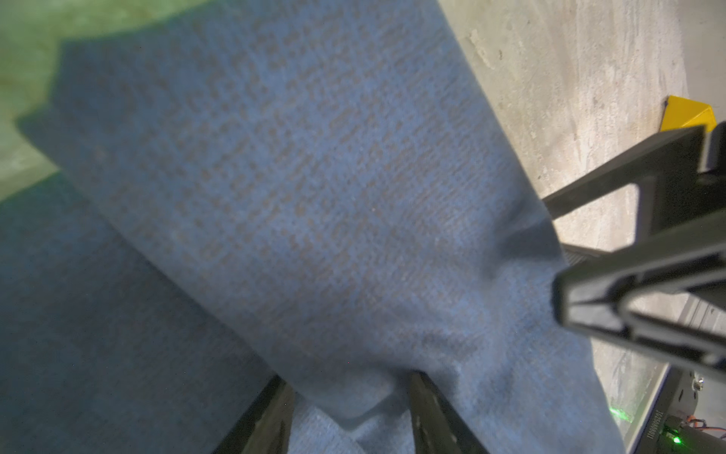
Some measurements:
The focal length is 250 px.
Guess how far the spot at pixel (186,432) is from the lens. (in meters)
~0.08 m
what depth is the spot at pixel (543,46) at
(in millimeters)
~159 mm
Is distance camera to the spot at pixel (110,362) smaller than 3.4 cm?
No
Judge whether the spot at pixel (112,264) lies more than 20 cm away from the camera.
No
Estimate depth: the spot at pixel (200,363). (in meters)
~0.08 m
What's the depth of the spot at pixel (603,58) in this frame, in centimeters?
~19 cm
